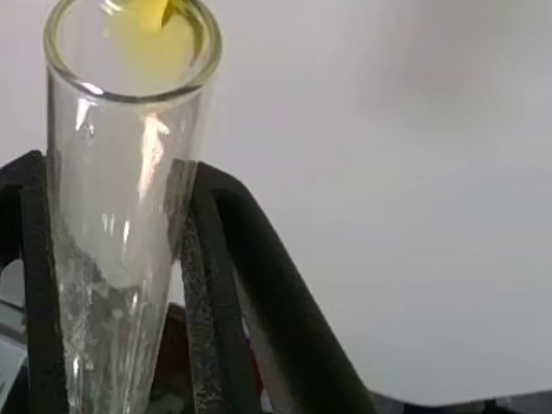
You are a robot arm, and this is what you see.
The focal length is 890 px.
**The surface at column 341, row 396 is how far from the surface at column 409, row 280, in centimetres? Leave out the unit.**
25.4

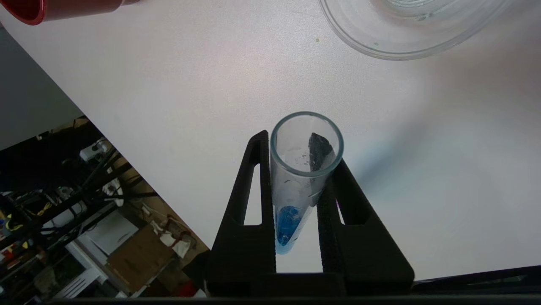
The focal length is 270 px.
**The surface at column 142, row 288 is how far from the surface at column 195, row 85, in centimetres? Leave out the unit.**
240.9

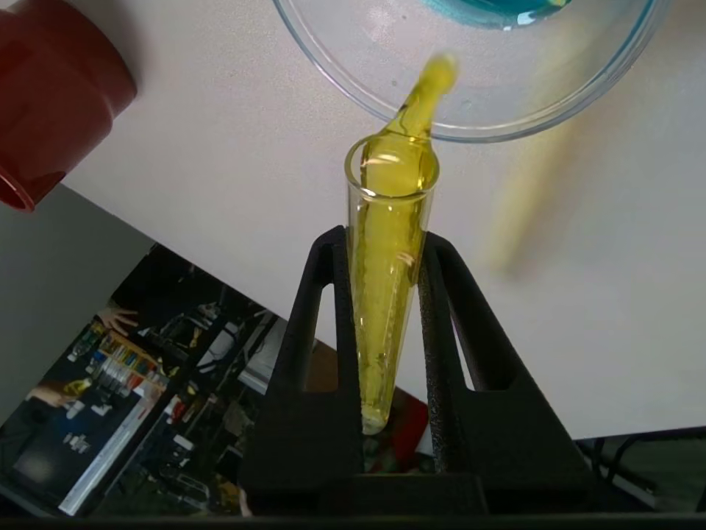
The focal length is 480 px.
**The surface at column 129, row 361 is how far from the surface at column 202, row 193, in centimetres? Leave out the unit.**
203.8

